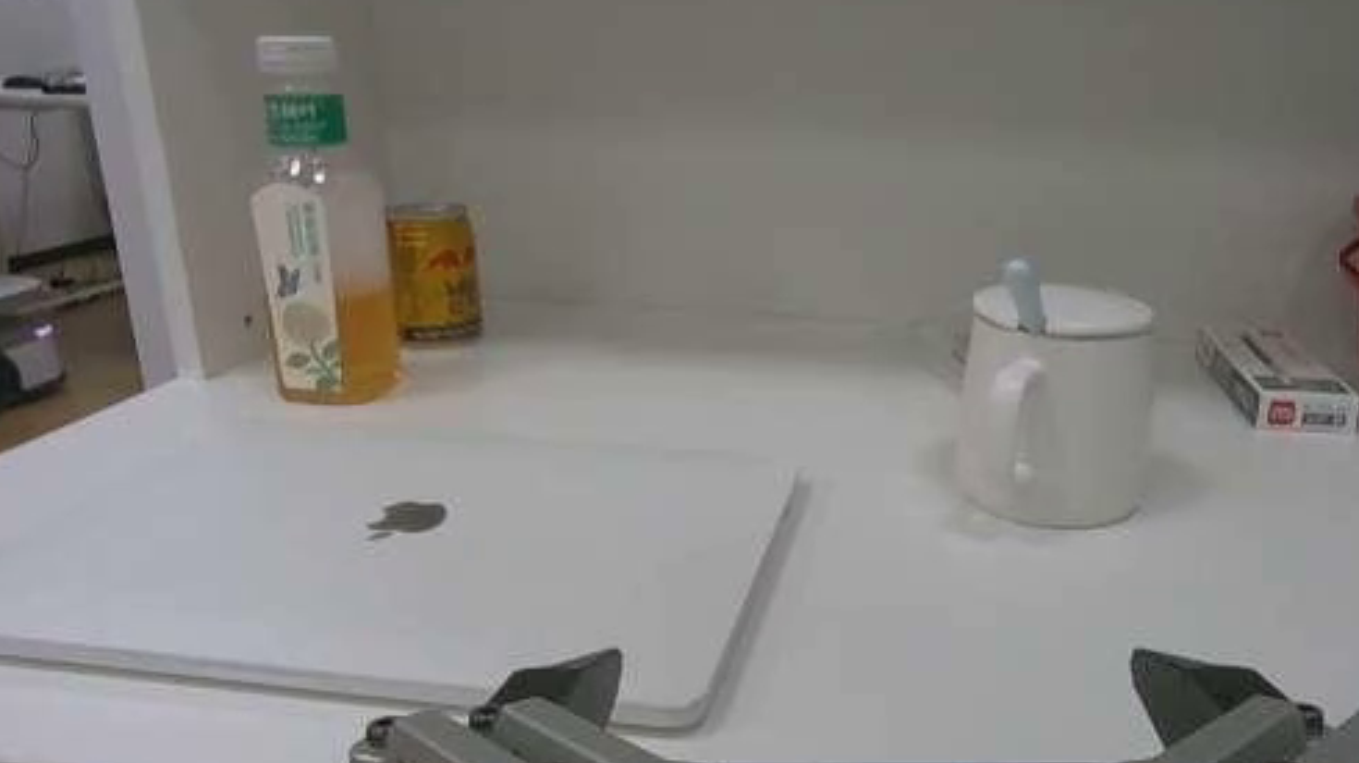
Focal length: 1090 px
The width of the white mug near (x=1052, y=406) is 0.086 meters.
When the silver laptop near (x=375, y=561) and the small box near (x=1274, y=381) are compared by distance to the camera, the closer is the silver laptop.
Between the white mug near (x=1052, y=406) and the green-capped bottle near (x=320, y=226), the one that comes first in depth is the white mug.
